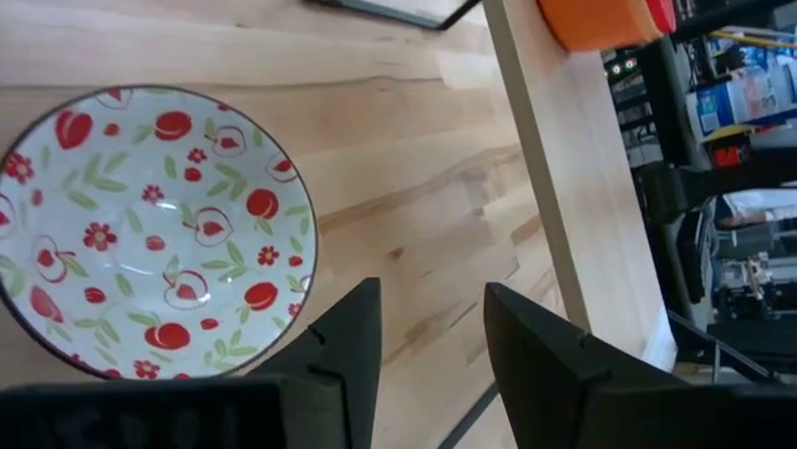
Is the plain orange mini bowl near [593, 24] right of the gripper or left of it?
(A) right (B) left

A

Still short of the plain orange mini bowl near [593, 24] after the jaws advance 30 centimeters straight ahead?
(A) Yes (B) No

B

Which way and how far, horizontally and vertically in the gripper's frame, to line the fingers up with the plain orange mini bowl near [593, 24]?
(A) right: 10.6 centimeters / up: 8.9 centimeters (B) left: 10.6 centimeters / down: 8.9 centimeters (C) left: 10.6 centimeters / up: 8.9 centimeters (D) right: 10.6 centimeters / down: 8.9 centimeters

A

